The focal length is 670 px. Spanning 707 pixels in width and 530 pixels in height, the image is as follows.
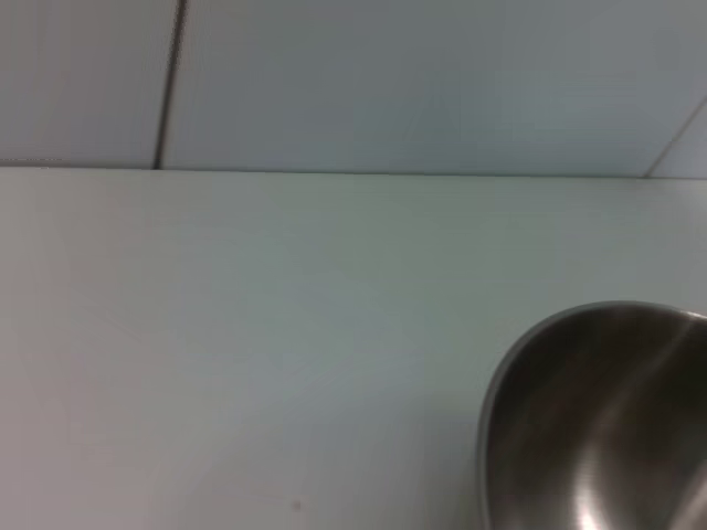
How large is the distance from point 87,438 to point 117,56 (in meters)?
0.186

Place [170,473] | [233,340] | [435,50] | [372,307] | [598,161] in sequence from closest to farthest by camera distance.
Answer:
[170,473] < [233,340] < [372,307] < [435,50] < [598,161]

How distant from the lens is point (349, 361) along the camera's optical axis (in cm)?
32.0

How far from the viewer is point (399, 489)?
0.915 ft

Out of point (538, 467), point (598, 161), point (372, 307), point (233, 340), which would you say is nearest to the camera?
point (538, 467)

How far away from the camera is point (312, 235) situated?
0.378 metres

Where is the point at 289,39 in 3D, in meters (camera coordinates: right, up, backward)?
(-0.029, 0.120, -0.355)

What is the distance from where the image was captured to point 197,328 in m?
0.307

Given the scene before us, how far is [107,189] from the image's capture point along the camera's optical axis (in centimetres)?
35.4

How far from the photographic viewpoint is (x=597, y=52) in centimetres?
43.5

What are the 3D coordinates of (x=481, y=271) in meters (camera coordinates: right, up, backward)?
(0.081, -0.002, -0.402)

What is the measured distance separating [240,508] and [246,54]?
0.739 feet

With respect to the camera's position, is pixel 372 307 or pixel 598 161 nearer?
pixel 372 307

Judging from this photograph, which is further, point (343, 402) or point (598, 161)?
point (598, 161)

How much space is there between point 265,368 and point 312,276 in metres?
0.069

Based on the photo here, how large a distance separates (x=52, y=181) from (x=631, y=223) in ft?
1.278

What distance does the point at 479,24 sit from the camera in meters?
0.388

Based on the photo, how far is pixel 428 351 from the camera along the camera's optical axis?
0.340m

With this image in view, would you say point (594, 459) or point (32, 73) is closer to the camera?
point (594, 459)

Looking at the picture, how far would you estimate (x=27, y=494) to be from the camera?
233 mm

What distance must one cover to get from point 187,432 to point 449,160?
0.895 feet

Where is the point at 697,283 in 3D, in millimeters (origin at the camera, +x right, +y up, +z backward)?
(241, -11, -467)

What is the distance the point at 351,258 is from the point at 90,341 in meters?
0.147
